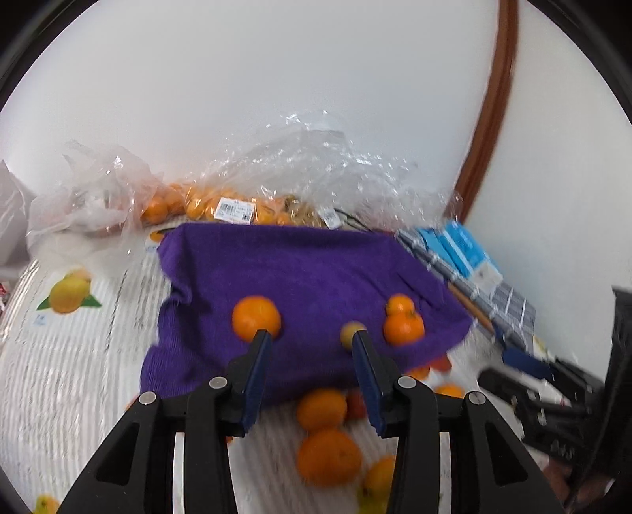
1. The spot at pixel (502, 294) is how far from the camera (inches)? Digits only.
15.8
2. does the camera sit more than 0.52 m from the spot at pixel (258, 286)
No
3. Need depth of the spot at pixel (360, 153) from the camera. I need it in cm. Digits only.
46.8
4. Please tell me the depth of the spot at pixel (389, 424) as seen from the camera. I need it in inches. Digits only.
2.5
